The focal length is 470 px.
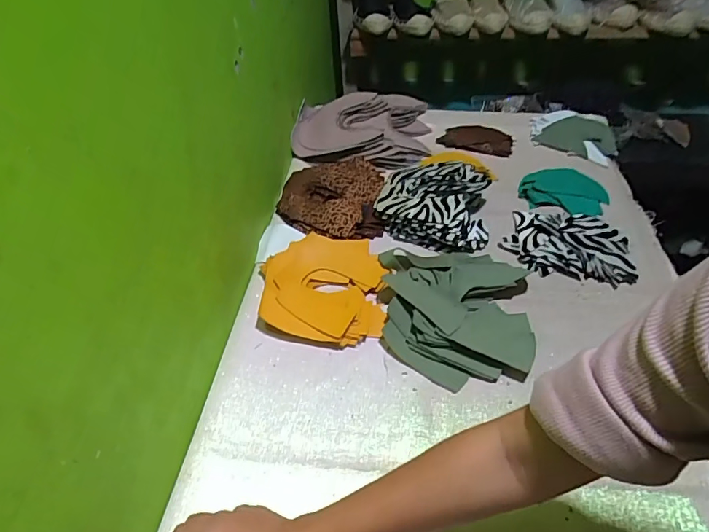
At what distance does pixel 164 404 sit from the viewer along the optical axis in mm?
482

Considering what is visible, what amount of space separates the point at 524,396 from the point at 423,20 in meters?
0.78

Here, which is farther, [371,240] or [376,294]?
[371,240]

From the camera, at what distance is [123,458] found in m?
0.41

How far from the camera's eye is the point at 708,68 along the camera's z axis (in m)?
1.29

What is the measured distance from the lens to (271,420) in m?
0.56

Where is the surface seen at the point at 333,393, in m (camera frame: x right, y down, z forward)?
(-0.026, 0.155, 0.577)

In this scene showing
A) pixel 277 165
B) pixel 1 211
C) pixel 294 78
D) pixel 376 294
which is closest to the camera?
pixel 1 211

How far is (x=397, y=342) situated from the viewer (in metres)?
0.61

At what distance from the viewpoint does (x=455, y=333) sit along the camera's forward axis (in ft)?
1.94

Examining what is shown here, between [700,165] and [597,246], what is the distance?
22.99 inches

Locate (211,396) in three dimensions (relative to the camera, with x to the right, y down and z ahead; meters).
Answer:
(-0.172, 0.157, 0.572)

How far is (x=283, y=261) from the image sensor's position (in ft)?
2.26

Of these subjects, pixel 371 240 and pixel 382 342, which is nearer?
pixel 382 342

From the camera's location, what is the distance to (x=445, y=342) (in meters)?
0.59

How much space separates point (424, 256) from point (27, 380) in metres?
0.53

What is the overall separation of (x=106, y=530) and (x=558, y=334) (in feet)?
1.79

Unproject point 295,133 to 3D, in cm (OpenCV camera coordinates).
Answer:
(-11.1, -24.8, 89.1)

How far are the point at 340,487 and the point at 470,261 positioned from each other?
1.188ft

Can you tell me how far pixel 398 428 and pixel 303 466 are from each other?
11.3 centimetres

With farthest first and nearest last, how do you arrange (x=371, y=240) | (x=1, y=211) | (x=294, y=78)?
(x=294, y=78) > (x=371, y=240) > (x=1, y=211)

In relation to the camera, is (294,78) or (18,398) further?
(294,78)

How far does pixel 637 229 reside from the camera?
2.390 feet
